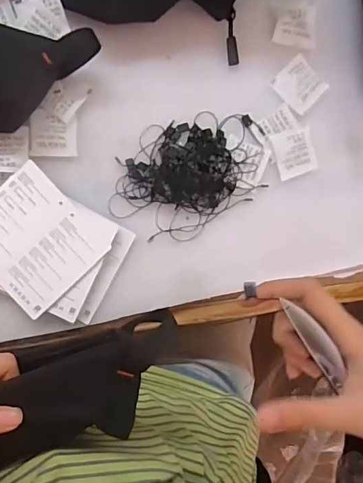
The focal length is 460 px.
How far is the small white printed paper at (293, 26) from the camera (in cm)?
41.3
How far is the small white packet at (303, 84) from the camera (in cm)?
41.6
